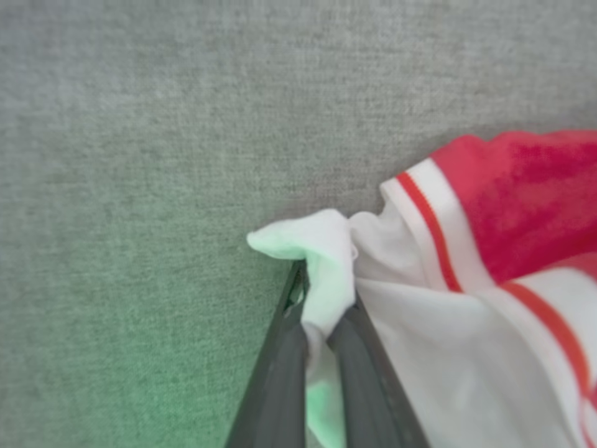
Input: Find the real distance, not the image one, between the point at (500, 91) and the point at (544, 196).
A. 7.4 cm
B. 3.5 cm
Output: B
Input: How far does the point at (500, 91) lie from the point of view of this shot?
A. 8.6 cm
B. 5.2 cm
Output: A
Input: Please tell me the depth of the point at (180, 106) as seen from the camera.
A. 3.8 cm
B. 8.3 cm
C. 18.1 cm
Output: B
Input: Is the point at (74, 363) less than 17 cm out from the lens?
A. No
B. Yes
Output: B
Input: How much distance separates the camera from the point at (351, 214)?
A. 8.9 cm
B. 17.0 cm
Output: A
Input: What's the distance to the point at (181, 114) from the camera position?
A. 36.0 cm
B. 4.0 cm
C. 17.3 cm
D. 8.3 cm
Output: D
